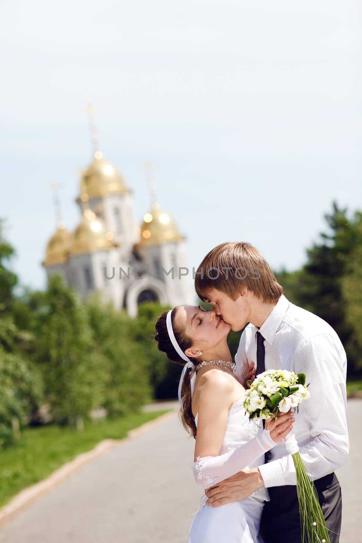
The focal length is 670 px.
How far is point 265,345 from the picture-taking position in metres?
3.45

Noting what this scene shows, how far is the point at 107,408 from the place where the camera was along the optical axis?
100 feet

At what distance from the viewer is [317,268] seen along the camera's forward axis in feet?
152

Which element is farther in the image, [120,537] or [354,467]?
[354,467]

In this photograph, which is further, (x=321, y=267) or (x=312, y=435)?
(x=321, y=267)

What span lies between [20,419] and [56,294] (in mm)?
5193

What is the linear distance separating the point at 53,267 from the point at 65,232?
383cm

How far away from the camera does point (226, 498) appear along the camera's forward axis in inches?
130

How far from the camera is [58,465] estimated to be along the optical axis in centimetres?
1392

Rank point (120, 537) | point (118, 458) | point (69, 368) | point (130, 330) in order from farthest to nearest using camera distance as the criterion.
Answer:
point (130, 330) > point (69, 368) > point (118, 458) > point (120, 537)

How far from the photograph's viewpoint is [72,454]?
15.8m

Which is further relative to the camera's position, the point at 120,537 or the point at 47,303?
the point at 47,303

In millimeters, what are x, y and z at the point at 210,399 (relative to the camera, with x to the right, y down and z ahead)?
(150, 642, 3375)

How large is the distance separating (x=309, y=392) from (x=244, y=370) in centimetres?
76

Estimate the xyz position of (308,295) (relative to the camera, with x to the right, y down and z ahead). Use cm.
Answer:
(885, 164, 4656)

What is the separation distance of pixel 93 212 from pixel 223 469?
63093 millimetres

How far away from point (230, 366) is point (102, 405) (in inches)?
1095

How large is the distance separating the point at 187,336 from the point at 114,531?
5.17m

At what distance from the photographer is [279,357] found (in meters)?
3.36

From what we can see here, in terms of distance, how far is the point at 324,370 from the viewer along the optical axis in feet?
10.2

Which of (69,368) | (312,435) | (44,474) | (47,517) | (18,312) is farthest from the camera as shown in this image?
(18,312)

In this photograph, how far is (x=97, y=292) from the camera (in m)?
40.6

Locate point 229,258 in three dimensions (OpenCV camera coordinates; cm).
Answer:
(24, -6, 327)
